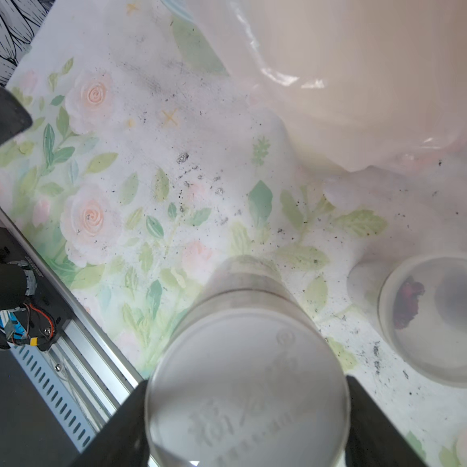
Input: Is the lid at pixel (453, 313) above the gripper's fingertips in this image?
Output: Yes.
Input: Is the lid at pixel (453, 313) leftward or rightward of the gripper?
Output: My answer: right.
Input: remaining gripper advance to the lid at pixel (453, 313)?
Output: The lid at pixel (453, 313): 0.030 metres.
